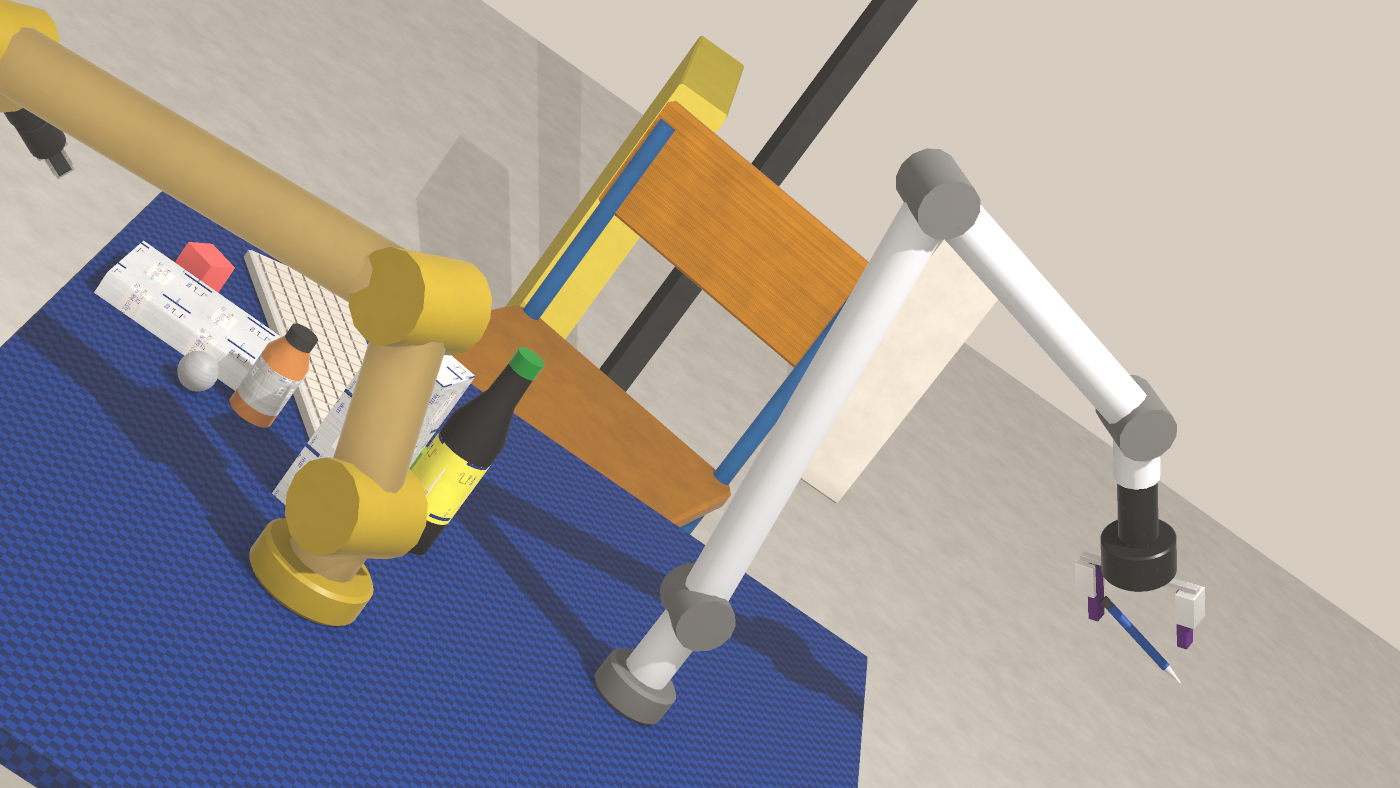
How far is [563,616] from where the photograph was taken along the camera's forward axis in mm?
2895

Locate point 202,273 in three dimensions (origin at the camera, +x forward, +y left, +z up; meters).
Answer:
(2.965, 0.518, 0.126)

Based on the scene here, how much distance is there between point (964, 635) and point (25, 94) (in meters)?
3.40

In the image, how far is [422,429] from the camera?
2.69m

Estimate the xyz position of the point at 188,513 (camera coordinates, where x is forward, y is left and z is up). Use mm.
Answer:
(2583, 464, -108)

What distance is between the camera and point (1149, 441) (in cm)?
278.6

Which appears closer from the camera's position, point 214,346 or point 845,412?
point 214,346

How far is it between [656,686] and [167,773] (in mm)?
689

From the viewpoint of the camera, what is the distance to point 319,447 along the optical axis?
2.69 metres

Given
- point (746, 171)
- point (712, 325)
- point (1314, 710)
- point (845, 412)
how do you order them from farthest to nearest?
point (1314, 710), point (712, 325), point (845, 412), point (746, 171)

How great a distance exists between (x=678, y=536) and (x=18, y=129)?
924 mm

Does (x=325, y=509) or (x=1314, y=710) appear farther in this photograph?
(x=1314, y=710)

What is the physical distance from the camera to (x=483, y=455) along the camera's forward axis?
9.048ft

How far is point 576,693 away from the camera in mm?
2770

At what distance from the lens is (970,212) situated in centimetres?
258.3

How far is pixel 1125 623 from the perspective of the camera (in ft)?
9.70

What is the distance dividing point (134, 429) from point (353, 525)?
274 mm

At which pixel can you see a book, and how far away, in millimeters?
(185, 312), 2862 millimeters
